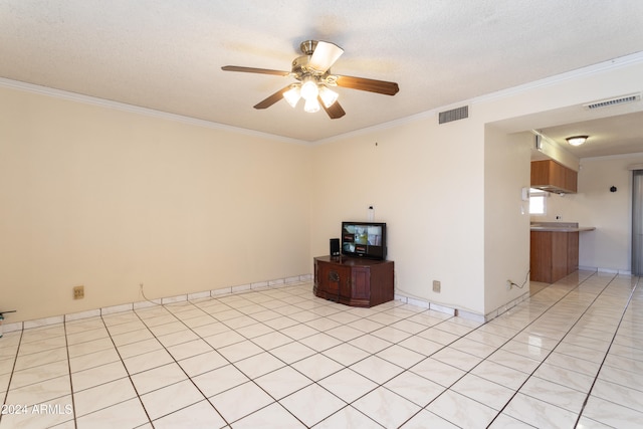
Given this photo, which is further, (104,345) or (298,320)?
(298,320)

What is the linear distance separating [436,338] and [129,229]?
371cm

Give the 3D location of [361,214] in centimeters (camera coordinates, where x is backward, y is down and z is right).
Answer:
(-478, 0, 62)

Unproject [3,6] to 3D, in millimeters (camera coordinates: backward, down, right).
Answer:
(-1949, -1317, -2014)

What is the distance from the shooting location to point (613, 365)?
245cm

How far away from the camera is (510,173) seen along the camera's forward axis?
12.8 feet

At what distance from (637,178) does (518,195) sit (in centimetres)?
418

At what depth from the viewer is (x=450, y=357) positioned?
2.58 metres

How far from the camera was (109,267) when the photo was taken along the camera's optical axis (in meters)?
3.65

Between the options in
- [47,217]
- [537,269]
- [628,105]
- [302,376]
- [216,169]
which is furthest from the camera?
[537,269]

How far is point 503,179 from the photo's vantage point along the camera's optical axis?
148 inches

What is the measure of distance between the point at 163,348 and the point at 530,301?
178 inches

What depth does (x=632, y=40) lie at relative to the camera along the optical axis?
225 centimetres

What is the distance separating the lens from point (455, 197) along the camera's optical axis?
363 centimetres

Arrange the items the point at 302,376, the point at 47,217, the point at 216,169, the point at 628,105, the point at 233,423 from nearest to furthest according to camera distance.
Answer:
the point at 233,423 < the point at 302,376 < the point at 628,105 < the point at 47,217 < the point at 216,169

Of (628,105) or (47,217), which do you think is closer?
(628,105)

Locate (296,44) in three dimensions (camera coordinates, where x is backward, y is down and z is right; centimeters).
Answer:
(-236, -130, -19)

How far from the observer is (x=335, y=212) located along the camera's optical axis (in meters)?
5.23

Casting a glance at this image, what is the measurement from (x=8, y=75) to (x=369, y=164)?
4.13 metres

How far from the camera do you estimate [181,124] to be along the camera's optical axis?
4.18 m

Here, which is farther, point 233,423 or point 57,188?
point 57,188

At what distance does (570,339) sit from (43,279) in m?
5.38

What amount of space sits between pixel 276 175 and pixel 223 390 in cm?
362
